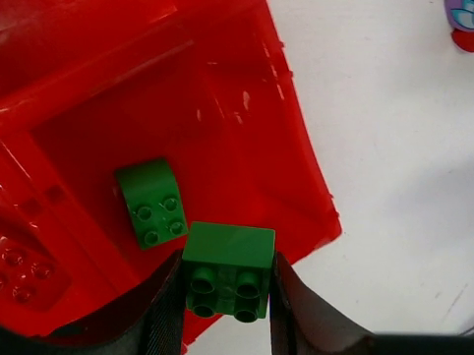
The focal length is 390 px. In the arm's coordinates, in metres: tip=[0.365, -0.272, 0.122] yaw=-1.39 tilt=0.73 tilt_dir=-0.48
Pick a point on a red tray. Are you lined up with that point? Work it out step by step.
Red tray: pixel (72, 76)
Where the gripper would land if it went straight down: (229, 256)
Offset right in the image ≈ -0.046 m
Offset up in the image ≈ 0.066 m
Image right, in the arm's axes = (cos(yaw), sin(yaw)) = (cos(-1.39), sin(-1.39)) = (0.180, -0.984)
Image up, in the arm's axes = (-sin(yaw), cos(yaw)) = (0.984, 0.180)
Move = offset right × image right + offset up × image up = -0.046 × (0.180, -0.984) + 0.066 × (0.984, 0.180) = (0.057, 0.057) m
New position = tip + move = (0.365, -0.272) + (0.057, 0.057) = (0.422, -0.215) m
Length of the move = √(0.057² + 0.057²) = 0.081 m
Lined up (within 0.02 m)? 0.081 ≥ 0.02, so no
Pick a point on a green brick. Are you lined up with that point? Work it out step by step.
Green brick: pixel (148, 184)
Where the gripper would land if it went straight down: (229, 256)
Offset right in the image ≈ -0.006 m
Offset up in the image ≈ 0.008 m
Image right, in the arm's axes = (cos(yaw), sin(yaw)) = (cos(-1.39), sin(-1.39)) = (0.180, -0.984)
Image up, in the arm's axes = (-sin(yaw), cos(yaw)) = (0.984, 0.180)
Move = offset right × image right + offset up × image up = -0.006 × (0.180, -0.984) + 0.008 × (0.984, 0.180) = (0.007, 0.007) m
New position = tip + move = (0.365, -0.272) + (0.007, 0.007) = (0.372, -0.265) m
Length of the move = √(0.007² + 0.007²) = 0.010 m
Lined up (within 0.02 m)? 0.010 < 0.02, so yes
